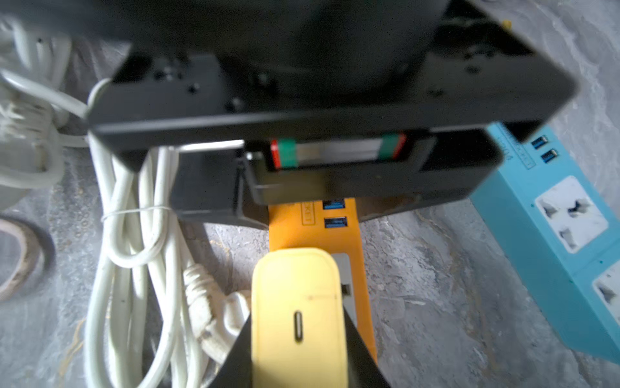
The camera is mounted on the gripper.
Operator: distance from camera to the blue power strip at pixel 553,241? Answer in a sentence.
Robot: The estimated depth of the blue power strip at pixel 553,241 from the camera is 5.1 in.
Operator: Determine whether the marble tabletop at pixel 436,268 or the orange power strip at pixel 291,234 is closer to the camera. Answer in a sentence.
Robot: Checking the marble tabletop at pixel 436,268 against the orange power strip at pixel 291,234, the one with less depth is the orange power strip.
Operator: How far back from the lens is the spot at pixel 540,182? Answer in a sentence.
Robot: The spot at pixel 540,182 sits 5.3 in from the camera.
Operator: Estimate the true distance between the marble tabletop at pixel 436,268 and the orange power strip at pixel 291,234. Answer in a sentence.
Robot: A string stretched from the marble tabletop at pixel 436,268 to the orange power strip at pixel 291,234 would measure 4.5 in.
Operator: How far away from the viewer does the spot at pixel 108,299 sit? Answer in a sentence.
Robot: Seen from the camera, the spot at pixel 108,299 lies at a depth of 4.7 in.
